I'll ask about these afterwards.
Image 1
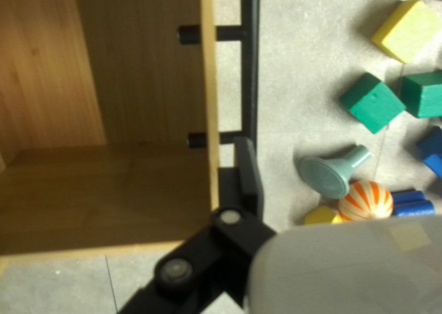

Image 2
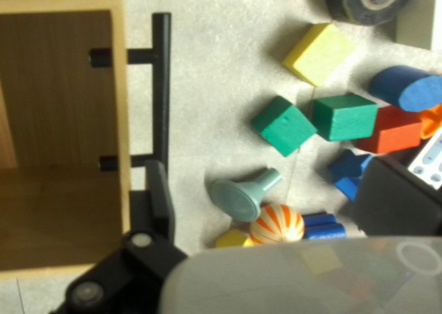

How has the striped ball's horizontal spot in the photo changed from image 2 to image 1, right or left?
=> right
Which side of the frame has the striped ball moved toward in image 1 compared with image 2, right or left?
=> right
